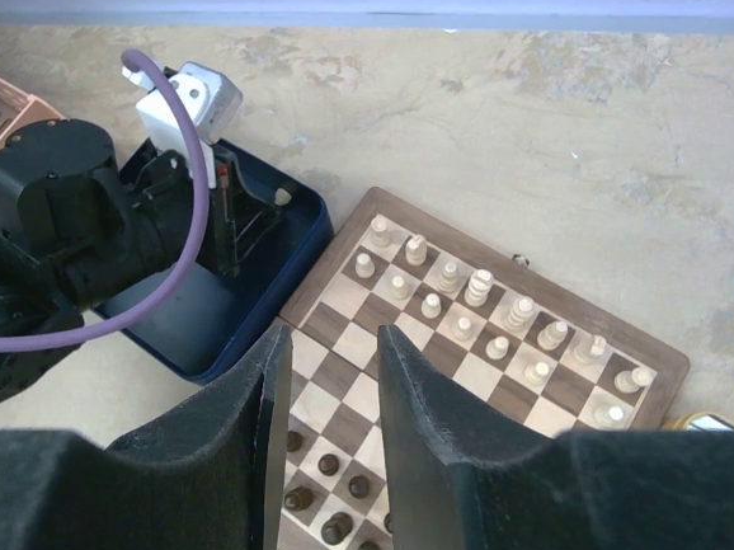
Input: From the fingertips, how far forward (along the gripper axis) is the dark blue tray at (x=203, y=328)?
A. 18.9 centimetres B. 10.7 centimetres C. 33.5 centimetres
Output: A
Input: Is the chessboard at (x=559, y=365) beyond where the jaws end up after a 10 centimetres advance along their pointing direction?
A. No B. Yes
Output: B
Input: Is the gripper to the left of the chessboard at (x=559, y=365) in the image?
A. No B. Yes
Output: B
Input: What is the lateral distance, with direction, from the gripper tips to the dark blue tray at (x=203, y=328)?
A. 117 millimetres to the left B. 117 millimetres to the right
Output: A
